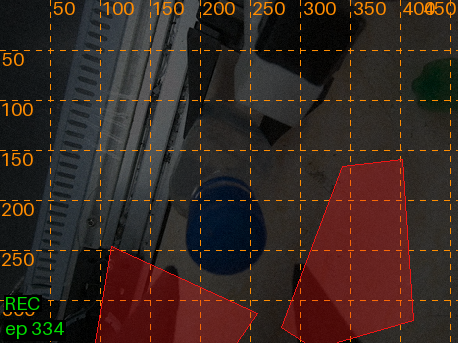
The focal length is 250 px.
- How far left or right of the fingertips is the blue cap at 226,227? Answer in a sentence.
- With respect to the gripper tips, the lateral displacement of the blue cap at 226,227 is 4 millimeters to the left.
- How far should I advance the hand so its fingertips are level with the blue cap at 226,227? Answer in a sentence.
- The forward distance from the fingertips along the gripper's pointing direction to the blue cap at 226,227 is 9 millimeters.
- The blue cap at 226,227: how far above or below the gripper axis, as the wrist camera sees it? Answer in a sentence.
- The up/down move of the end effector in its own frame that lines it up with the blue cap at 226,227 is 18 millimeters up.
